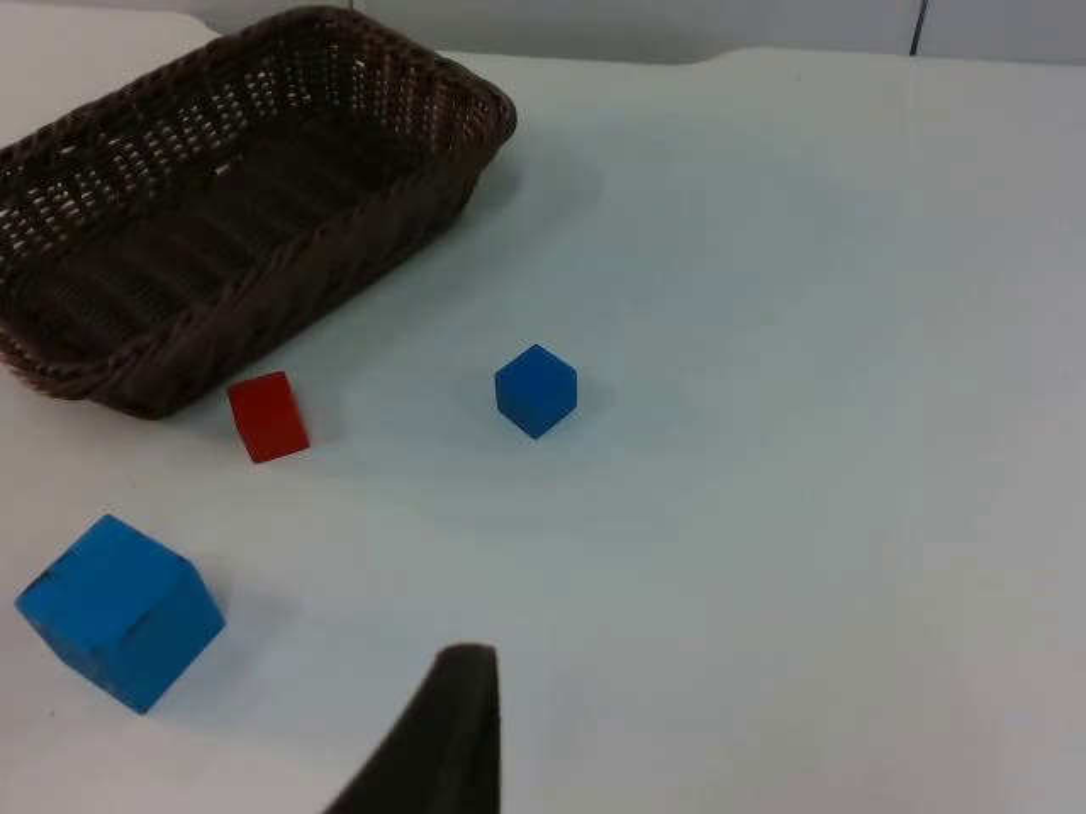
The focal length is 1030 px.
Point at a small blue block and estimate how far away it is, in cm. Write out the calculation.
Pixel: (538, 390)
Opposite edges: (507, 419), (565, 361)
Size in the image = √((565 − 507)² + (419 − 361)²) = 82 px
Actual size ≈ 4.1 cm
Depth = focal length × actual size ÷ size in the image = 1030 × 4.1 ÷ 82 = 51.5 cm
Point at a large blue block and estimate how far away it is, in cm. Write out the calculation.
Pixel: (119, 613)
Opposite edges: (62, 554), (187, 666)
Size in the image = √((187 − 62)² + (666 − 554)²) = 168 px
Actual size ≈ 6.7 cm
Depth = focal length × actual size ÷ size in the image = 1030 × 6.7 ÷ 168 = 41.1 cm
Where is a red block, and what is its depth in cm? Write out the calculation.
Pixel: (268, 416)
Opposite edges: (255, 376), (281, 459)
Size in the image = √((281 − 255)² + (459 − 376)²) = 87 px
Actual size ≈ 4.2 cm
Depth = focal length × actual size ÷ size in the image = 1030 × 4.2 ÷ 87 = 49.7 cm
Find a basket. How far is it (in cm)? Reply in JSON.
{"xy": [223, 189], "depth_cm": 63.4}
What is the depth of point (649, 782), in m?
0.393
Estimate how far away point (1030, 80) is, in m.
0.680
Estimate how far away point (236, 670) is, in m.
0.433
